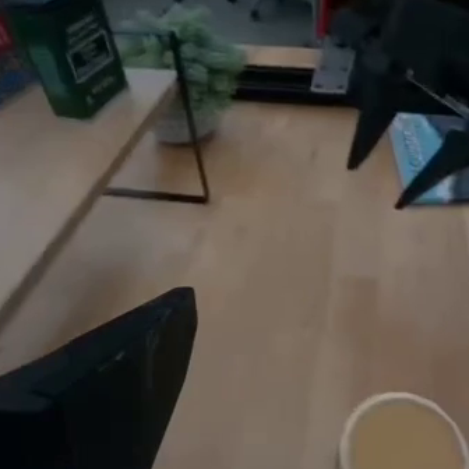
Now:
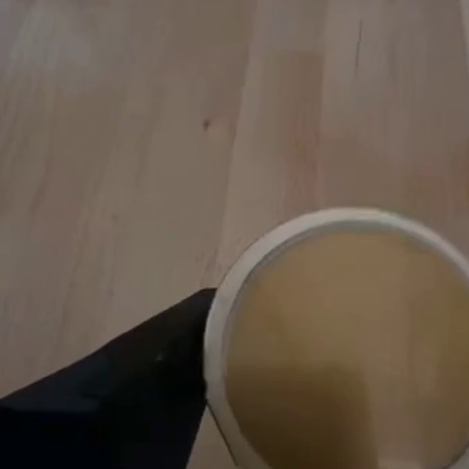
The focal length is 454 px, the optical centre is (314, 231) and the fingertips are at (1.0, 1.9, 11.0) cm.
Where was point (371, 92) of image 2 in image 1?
[409, 303]
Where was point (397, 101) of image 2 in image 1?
[426, 309]
